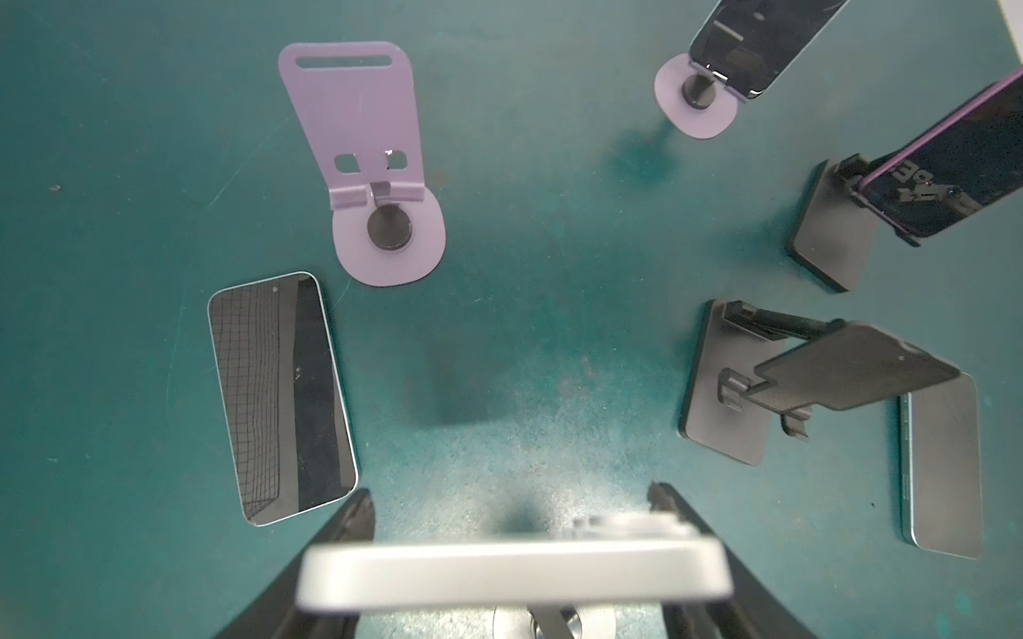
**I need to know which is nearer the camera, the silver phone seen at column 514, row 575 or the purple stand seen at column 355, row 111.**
the silver phone

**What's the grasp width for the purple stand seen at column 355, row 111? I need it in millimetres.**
61 mm

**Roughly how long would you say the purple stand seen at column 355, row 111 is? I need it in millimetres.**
147 mm

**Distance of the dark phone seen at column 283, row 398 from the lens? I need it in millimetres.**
242 mm

